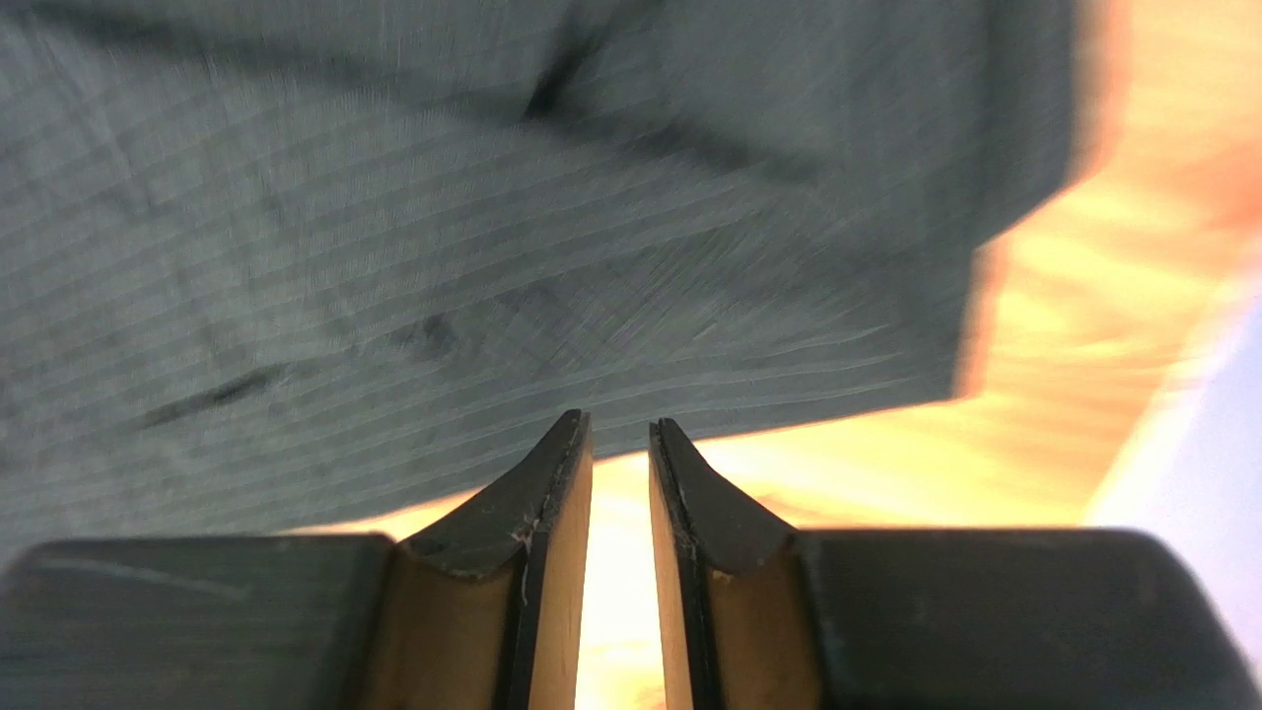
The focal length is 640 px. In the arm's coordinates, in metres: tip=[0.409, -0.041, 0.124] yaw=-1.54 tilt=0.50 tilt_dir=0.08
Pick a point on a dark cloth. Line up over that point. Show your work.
Dark cloth: pixel (400, 223)
Spot straight below the gripper: (631, 293)
Error right in the image: about -0.088 m
Error up in the image: about 0.029 m
Image right, in the arm's axes = (cos(yaw), sin(yaw)) = (cos(-1.54), sin(-1.54)) = (0.031, -1.000)
Image up, in the arm's axes = (-sin(yaw), cos(yaw)) = (1.000, 0.031)
Move = error right * image right + error up * image up = -0.088 * (0.031, -1.000) + 0.029 * (1.000, 0.031) = (0.026, 0.089) m
Target = tip + move = (0.409, -0.041) + (0.026, 0.089) = (0.435, 0.048) m
Distance to move = sqrt(0.026^2 + 0.089^2) = 0.093 m
Lined up before moving (within 0.02 m)? 0.093 >= 0.02, so no
